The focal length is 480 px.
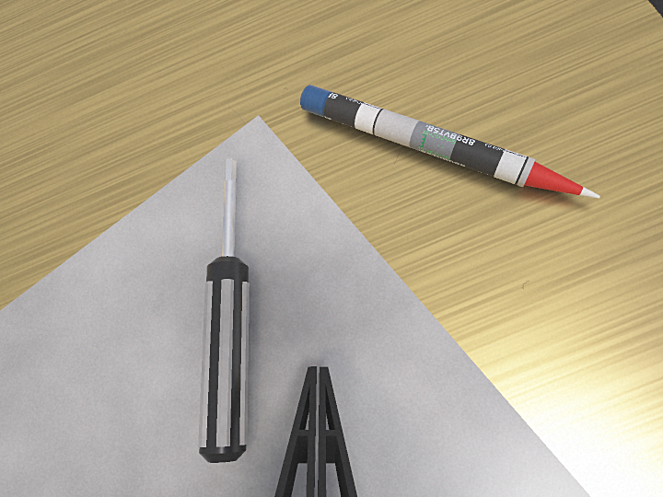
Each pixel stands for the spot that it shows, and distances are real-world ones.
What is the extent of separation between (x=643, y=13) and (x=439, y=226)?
0.125 m

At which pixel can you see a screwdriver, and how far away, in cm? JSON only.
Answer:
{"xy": [225, 344], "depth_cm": 16.5}

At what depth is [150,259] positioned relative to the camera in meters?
0.199

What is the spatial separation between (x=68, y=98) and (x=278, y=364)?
17.2 cm

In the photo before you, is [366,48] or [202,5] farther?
[202,5]

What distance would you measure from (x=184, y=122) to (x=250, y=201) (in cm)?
5.4

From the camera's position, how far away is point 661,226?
0.553ft

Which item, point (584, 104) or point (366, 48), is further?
point (366, 48)

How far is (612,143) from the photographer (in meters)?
0.181

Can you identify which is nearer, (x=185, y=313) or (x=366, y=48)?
(x=185, y=313)

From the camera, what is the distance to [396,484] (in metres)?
0.157

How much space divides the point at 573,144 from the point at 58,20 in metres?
0.262

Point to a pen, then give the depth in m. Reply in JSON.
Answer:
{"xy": [437, 142], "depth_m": 0.183}

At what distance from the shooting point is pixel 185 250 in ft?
0.648

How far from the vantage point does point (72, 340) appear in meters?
0.193

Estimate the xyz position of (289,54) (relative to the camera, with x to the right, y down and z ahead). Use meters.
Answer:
(-0.019, -0.090, 0.221)

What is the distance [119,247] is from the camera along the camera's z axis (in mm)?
204

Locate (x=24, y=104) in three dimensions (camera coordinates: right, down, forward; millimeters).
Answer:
(-154, -72, 240)

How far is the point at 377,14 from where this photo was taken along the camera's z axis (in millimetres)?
220
